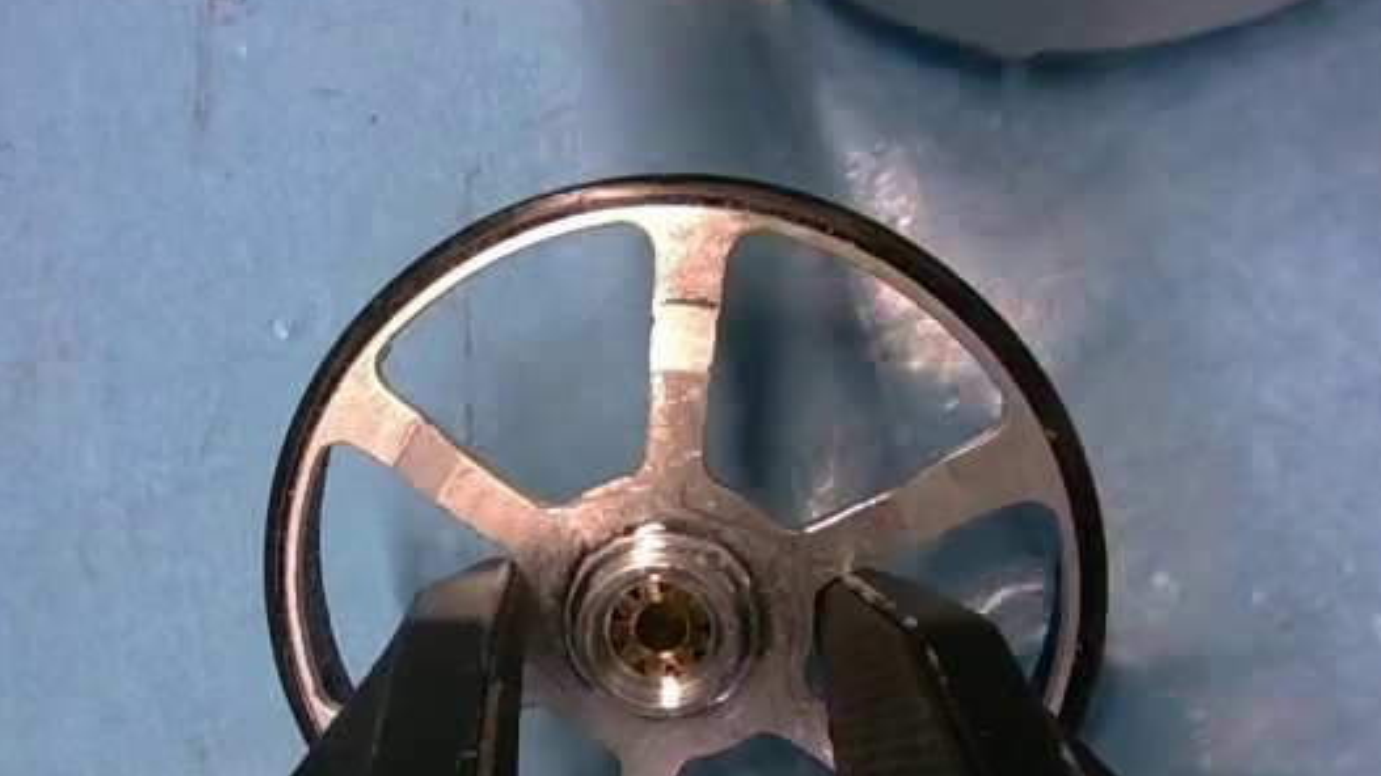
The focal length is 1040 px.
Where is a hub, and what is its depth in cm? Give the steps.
Location: (661, 617)
Edge pixels: (660, 528), (660, 714)
Apparent size = 714 − 528 = 186 px
True size ≈ 2.0 cm
Distance = focal length × true size / apparent size = 1040 × 2.0 / 186 = 11.2 cm
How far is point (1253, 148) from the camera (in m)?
0.12
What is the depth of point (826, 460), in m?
0.12
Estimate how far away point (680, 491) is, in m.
0.11
